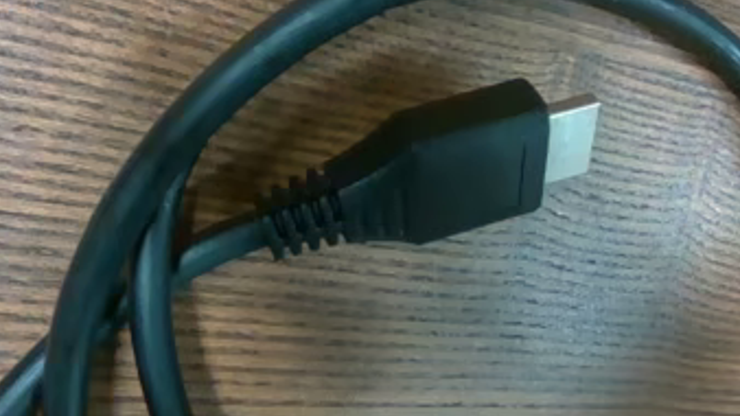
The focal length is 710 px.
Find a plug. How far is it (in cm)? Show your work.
Pixel: (449, 169)
Edge pixels: (263, 218), (594, 126)
Size in the image = sqrt((594 - 263)^2 + (218 - 126)^2) = 344 px
True size ≈ 5.0 cm
Distance from the camera = focal length * true size / size in the image = 710 * 5.0 / 344 = 10.3 cm
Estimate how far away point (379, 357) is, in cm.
11.9
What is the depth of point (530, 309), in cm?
12.9
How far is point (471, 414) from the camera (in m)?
0.129
